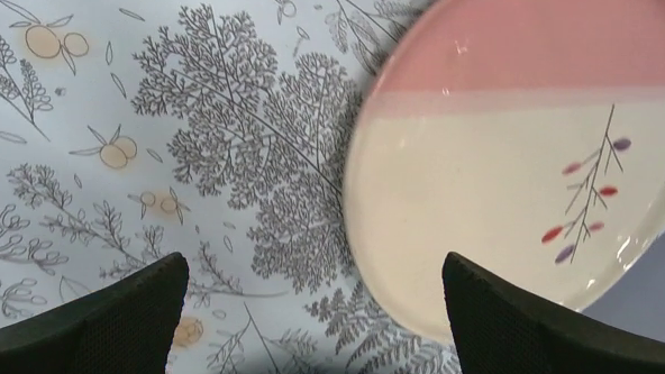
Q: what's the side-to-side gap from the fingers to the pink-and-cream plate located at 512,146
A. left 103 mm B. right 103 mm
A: B.
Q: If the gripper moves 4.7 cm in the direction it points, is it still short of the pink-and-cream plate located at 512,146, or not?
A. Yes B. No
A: A.
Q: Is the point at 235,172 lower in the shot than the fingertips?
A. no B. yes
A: A.
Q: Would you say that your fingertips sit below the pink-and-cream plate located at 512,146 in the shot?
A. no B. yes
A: B.
